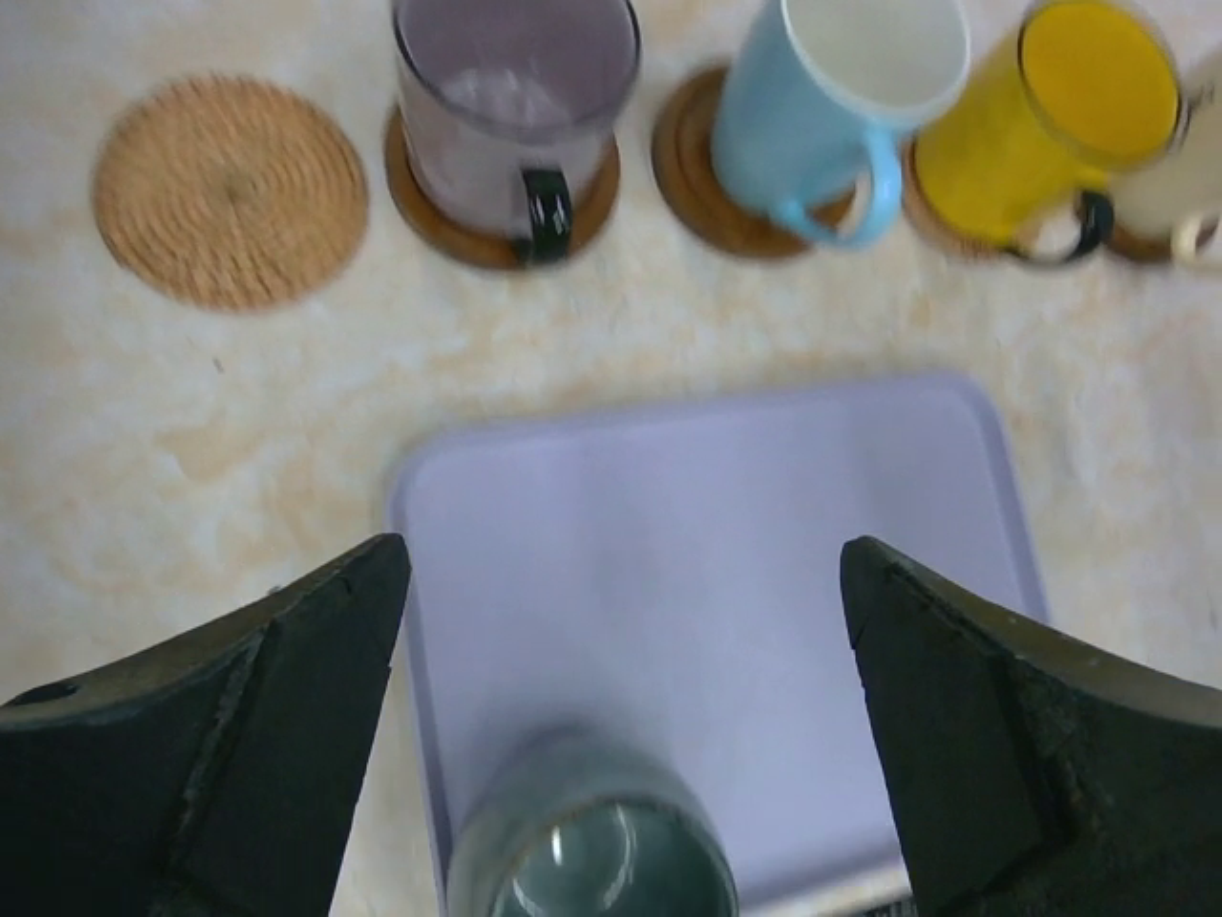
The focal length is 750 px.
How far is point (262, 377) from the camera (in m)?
0.309
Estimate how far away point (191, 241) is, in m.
0.307
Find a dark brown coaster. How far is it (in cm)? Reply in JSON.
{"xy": [684, 176], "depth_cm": 36.5}
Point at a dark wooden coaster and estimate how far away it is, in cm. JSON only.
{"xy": [482, 249], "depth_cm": 33.2}
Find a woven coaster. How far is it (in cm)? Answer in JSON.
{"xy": [231, 195], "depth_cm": 31.4}
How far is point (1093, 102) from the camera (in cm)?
32.9
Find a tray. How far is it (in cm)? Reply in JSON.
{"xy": [625, 572], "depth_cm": 33.1}
